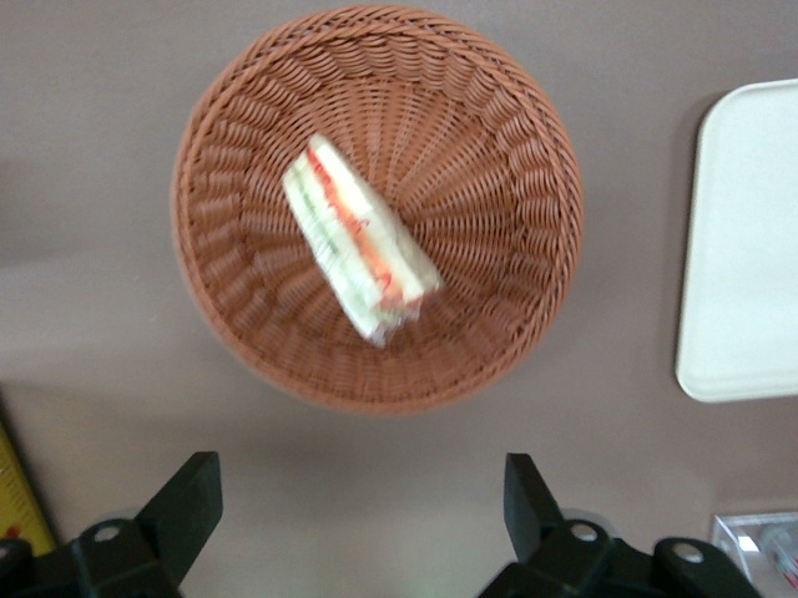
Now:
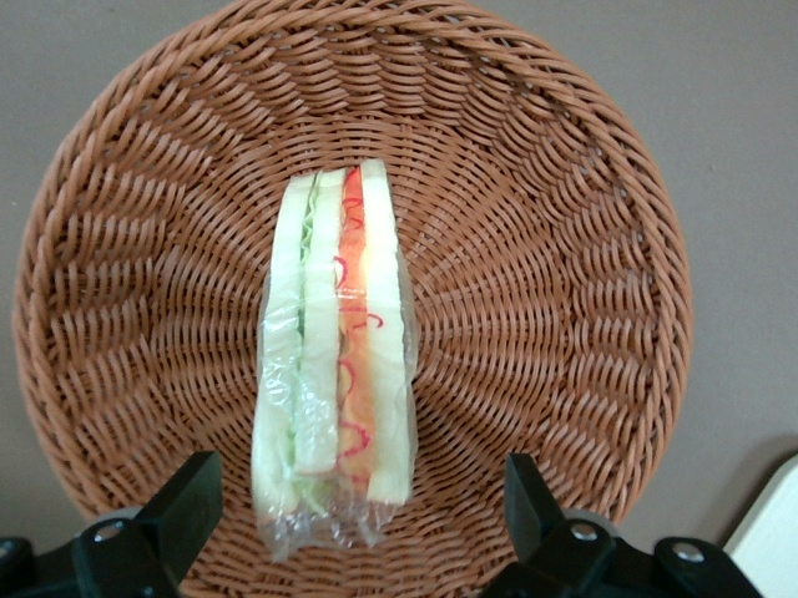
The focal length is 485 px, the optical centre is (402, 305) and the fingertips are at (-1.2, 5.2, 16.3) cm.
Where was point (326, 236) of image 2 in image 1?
[317, 196]
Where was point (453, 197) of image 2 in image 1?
[370, 119]
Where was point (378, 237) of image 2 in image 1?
[340, 178]
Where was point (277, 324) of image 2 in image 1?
[323, 254]
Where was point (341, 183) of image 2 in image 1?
[307, 161]
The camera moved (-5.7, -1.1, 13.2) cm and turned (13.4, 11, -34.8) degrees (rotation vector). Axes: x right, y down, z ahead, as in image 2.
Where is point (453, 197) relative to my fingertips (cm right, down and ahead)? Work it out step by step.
Match in image 1: (370, 119)
Lens distortion: small
Corrected for the turn = (370, 119) rotated by (-13.4, -11, 34.8) degrees = (360, 220)
Parallax in x = 360 - 453 = -93 px
Pixels from centre = 360 - 402 = -42 px
Depth = (focal length · move right - pixels from centre · move ahead) / parallax = (485 · (-5.7) - (-42) · 13.2) / (-93) = (-2764.5 - (-554.4)) / (-93) = -2210.1 / (-93) = 23.8 cm
Right of the camera = (x - centre x) · depth / focal length = (453 - 402) · 23.8 / 485 = 2.5 cm
Down from the camera = (y - centre y) · depth / focal length = (197 - 305) · 23.8 / 485 = -5.3 cm
Offset = (right, down, depth) - fingertips = (2.5, -5.3, 23.8) - (-1.2, 5.2, 16.3) = (3.7, -10.5, 7.5) cm
Would closing now pinch that exact spot? no
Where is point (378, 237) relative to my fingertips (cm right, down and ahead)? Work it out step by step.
Match in image 1: (340, 178)
Lens distortion: small
Corrected for the turn = (340, 178) rotated by (-13.4, -11, 34.8) degrees = (303, 246)
Parallax in x = 303 - 378 = -75 px
Pixels from centre = 303 - 402 = -99 px
Depth = (focal length · move right - pixels from centre · move ahead) / parallax = (485 · (-5.7) - (-99) · 13.2) / (-75) = (-2764.5 - (-1306.8)) / (-75) = -1457.7 / (-75) = 19.4 cm
Right of the camera = (x - centre x) · depth / focal length = (378 - 402) · 19.4 / 485 = -1.0 cm
Down from the camera = (y - centre y) · depth / focal length = (237 - 305) · 19.4 / 485 = -2.7 cm
Offset = (right, down, depth) - fingertips = (-1.0, -2.7, 19.4) - (-1.2, 5.2, 16.3) = (0.2, -7.9, 3.1) cm
Would closing now pinch that exact spot? no
